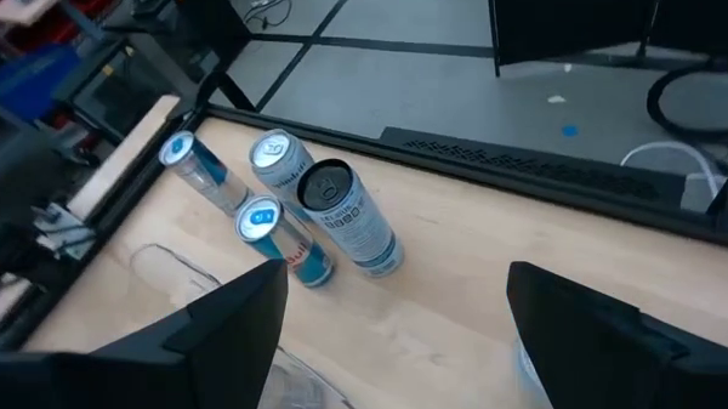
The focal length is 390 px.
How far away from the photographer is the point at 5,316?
2.095ft

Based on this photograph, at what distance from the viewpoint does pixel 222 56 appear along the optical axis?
104.67 inches

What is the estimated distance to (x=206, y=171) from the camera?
0.514m

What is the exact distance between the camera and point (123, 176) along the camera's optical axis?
28.54 inches

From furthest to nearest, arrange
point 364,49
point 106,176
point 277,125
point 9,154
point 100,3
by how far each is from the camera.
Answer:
point 100,3 > point 9,154 > point 364,49 > point 106,176 > point 277,125

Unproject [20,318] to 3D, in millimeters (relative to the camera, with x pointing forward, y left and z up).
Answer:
(619, 550, -182)

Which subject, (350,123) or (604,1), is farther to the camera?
(350,123)

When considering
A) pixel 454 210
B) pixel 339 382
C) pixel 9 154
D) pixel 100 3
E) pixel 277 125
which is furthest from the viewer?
pixel 100 3

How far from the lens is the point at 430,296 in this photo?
424 mm

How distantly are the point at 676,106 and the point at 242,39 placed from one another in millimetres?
2534

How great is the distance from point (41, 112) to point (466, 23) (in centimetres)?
259.9

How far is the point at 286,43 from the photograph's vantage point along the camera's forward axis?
2.544 metres

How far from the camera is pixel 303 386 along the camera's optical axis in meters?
0.372

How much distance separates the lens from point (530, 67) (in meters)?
1.662

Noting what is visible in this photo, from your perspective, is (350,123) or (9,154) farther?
(9,154)

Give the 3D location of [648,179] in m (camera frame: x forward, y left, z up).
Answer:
(0.672, -0.490, 0.044)

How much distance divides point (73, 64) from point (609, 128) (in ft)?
9.840

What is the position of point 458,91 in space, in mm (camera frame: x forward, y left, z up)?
(1746, -419, 503)

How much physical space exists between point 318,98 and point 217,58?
1.010m

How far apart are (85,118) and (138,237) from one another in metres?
1.944

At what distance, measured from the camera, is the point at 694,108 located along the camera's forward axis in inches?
50.79

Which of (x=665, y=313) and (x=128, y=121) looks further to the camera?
(x=128, y=121)

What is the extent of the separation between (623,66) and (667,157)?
17.90 inches
